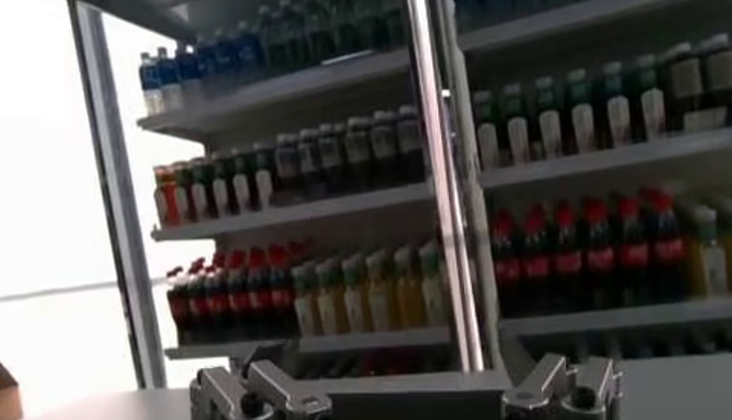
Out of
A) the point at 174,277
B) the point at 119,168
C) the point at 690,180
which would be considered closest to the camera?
the point at 690,180

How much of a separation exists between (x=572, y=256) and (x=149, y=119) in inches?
50.50

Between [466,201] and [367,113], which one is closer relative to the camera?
[466,201]

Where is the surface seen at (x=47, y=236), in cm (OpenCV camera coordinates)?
(-158.6, 13.6, 257.4)

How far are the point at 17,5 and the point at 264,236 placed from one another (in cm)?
184.6

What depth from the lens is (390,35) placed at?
1.345 meters

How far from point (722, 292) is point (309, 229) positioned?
3.849 ft

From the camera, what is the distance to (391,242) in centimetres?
161.5

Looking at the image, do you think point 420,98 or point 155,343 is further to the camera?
point 155,343

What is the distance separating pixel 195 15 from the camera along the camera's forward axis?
5.665 ft

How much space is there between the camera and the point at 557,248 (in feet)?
3.790

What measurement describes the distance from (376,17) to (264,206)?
592 millimetres

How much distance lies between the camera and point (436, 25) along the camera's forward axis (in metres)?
1.188

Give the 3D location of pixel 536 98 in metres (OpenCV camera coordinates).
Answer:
(0.409, -0.267, 1.204)

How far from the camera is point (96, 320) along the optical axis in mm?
2502

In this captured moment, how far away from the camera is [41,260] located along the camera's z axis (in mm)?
2601

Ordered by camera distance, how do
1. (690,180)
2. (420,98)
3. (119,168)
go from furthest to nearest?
1. (119,168)
2. (690,180)
3. (420,98)

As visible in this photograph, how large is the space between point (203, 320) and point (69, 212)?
1.439m

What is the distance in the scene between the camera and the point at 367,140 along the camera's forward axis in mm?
1341

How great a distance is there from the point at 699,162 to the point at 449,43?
770mm

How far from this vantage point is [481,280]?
3.880 feet

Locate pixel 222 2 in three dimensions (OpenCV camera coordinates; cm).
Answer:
(-45.1, -65.5, 165.4)

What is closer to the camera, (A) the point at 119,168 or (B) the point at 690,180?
(B) the point at 690,180
